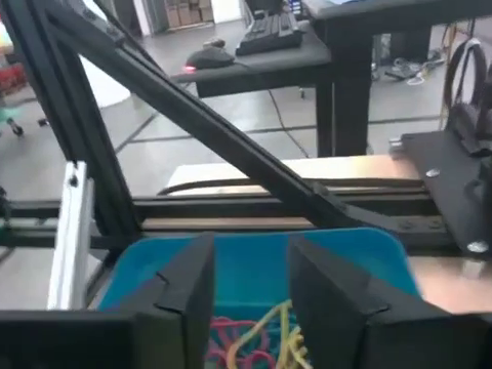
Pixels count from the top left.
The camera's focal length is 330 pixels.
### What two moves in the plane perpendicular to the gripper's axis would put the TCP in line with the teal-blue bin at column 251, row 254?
right 1.2 centimetres / down 7.5 centimetres

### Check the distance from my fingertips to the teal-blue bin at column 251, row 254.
13.5 centimetres

